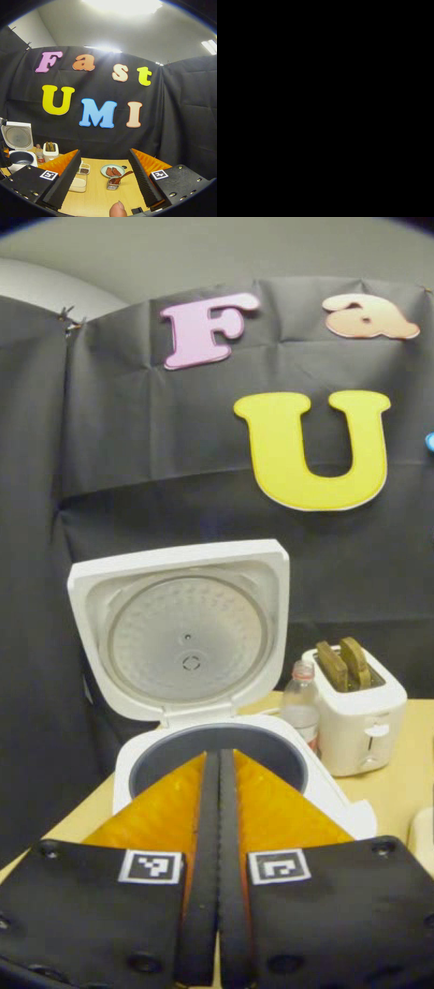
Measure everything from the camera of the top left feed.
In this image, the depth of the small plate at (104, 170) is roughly 616 mm.
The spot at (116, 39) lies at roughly 1855 mm from the camera.
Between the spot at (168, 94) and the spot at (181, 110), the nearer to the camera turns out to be the spot at (181, 110).
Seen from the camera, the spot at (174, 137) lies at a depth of 762 mm.
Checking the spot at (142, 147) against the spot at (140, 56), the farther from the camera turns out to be the spot at (140, 56).
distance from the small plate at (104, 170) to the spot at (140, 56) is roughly 3040 mm
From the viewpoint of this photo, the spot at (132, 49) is 2156 mm away.
